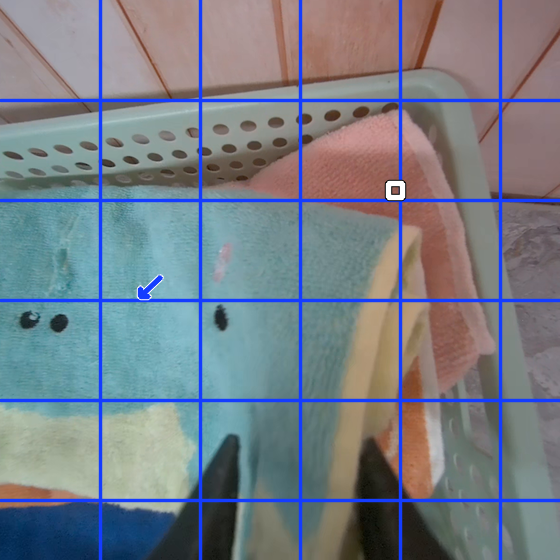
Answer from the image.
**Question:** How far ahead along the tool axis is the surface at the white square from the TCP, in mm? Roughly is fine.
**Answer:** 75 mm.

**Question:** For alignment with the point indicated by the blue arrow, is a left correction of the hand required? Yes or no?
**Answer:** Yes.

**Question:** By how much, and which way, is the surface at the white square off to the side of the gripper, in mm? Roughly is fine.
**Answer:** 44 mm right.

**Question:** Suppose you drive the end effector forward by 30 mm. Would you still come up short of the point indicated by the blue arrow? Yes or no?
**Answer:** Yes.

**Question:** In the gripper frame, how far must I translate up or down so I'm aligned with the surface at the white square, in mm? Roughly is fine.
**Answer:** 55 mm up.

